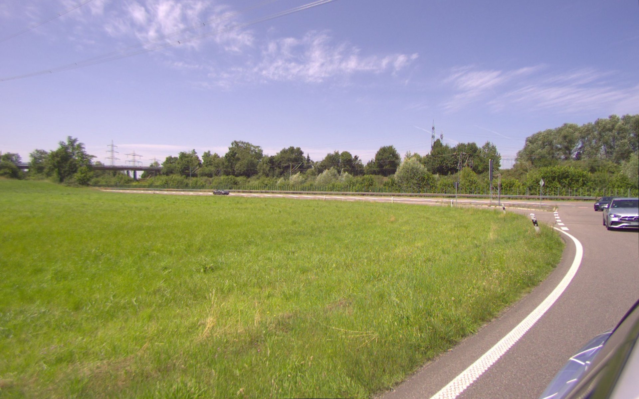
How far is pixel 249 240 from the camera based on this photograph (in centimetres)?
1327

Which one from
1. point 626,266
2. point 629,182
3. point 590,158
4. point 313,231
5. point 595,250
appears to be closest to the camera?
point 626,266

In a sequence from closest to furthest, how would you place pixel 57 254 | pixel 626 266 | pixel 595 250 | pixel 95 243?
pixel 626 266, pixel 595 250, pixel 57 254, pixel 95 243

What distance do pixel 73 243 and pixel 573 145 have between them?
99.1 meters

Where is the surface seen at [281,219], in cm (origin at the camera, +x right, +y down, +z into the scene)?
(-221, 149, 2129)

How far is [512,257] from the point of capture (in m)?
7.51

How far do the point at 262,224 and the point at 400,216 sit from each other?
11.6 m

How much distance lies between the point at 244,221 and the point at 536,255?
50.8 ft

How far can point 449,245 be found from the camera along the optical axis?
11.7 metres

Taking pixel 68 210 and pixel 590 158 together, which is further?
pixel 590 158

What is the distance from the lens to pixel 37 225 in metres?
18.2

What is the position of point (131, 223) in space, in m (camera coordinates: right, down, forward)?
(-9.85, 1.45, 17.73)

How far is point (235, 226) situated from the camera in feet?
60.4

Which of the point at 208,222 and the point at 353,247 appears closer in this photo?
the point at 353,247

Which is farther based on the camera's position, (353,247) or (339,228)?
(339,228)

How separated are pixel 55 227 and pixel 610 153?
105506 millimetres

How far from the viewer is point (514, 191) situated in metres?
55.8

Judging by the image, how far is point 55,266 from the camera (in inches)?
326

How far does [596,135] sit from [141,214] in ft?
324

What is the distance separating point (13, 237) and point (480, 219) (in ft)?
83.4

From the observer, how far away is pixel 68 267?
8.46 m

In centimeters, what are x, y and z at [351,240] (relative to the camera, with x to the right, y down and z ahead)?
(149, 180, 1374)

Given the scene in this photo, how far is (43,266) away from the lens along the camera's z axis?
8909 mm
